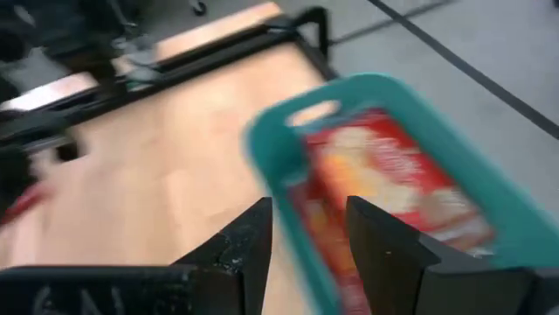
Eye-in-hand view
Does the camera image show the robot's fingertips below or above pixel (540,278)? above
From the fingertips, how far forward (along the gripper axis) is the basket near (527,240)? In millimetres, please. 85 millimetres
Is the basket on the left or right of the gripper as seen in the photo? right
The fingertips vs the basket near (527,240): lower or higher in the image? higher
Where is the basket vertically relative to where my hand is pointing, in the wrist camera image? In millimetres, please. down by 79 millimetres
